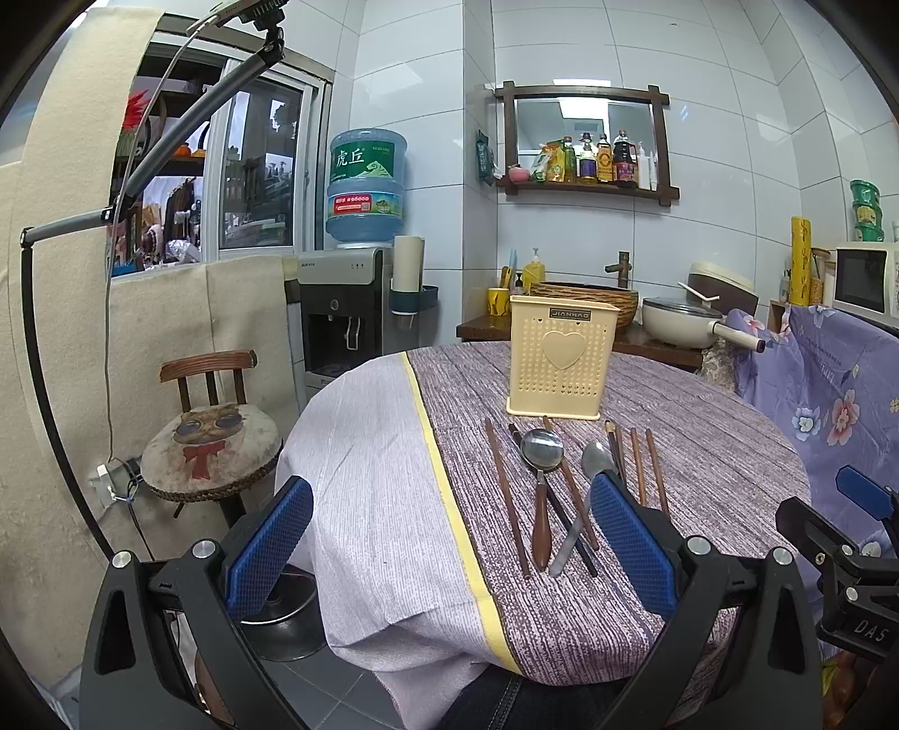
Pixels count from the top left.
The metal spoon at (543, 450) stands 1.2 inches high.
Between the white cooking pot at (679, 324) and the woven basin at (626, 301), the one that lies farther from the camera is the woven basin.
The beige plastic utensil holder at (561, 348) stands 5.8 inches high.
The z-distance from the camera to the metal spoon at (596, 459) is 12.8 inches.
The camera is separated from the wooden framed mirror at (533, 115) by 45.8 inches.
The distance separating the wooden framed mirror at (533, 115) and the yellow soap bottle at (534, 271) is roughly 29.0 inches.
